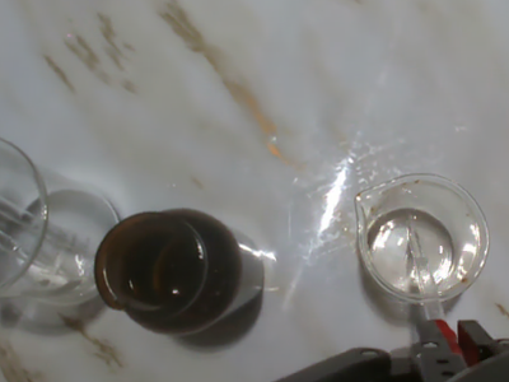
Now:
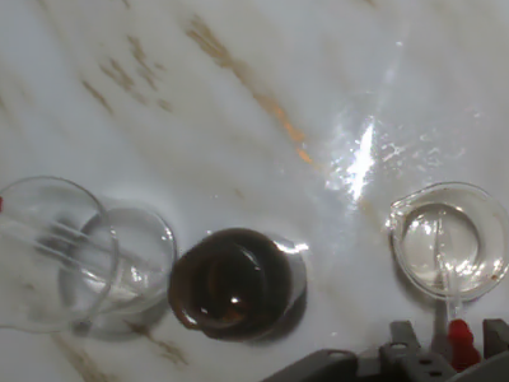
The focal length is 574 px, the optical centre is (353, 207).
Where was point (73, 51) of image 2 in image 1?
[39, 24]
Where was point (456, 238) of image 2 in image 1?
[429, 246]
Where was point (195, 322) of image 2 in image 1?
[117, 299]
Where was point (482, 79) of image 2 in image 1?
[466, 84]
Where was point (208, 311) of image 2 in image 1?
[135, 288]
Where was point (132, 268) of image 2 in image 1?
[76, 256]
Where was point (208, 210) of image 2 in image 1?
[163, 199]
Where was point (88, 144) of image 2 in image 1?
[42, 120]
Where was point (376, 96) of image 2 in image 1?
[353, 93]
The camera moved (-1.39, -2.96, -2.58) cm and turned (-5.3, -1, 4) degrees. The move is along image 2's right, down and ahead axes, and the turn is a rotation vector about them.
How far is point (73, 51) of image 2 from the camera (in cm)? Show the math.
Same point in image 1: (39, 24)
Lens distortion: small
Without the rotation = (39, 24) rotated by (5.3, 1, -4) degrees = (28, -11)
Parallax in y = -11 - 51 = -62 px
Pixels from centre = -11 - 207 = -218 px
Depth = (focal length * move down - pixels from centre * move ahead) / parallax = (574 * (-2.96) - (-218) * (-2.58)) / (-62) = (-1699.04 - 562.44) / (-62) = -2261.48 / (-62) = 36.5 cm
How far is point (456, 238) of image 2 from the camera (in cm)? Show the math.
Same point in image 1: (429, 246)
Lens distortion: small
Without the rotation = (429, 246) rotated by (5.3, 1, -4) degrees = (440, 187)
Parallax in y = 187 - 238 = -51 px
Pixels from centre = 187 - 207 = -20 px
Depth = (focal length * move down - pixels from centre * move ahead) / parallax = (574 * (-2.96) - (-20) * (-2.58)) / (-51) = (-1699.04 - 51.6) / (-51) = -1750.64 / (-51) = 34.3 cm
